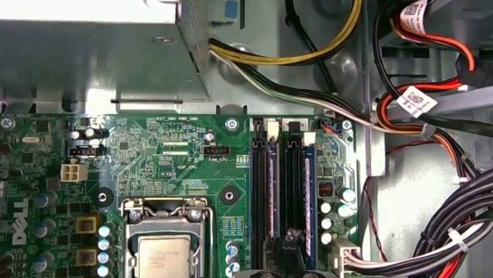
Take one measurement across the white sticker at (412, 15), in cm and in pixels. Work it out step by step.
True span ~ 1.4 cm
Edges: (411, 30), (414, 3)
Span in the image = sqrt((414 - 411)**2 + (30 - 3)**2) = 27 px
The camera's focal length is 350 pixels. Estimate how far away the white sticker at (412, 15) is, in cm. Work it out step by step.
Depth = focal length * true span / span in the image = 350 * 1.4 / 27 = 18.1 cm
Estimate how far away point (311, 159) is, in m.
0.200
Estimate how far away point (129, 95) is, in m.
0.199
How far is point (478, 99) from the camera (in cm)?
13.2
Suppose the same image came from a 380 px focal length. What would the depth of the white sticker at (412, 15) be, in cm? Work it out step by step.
Depth = focal length * true span / span in the image = 380 * 1.4 / 27 = 19.7 cm
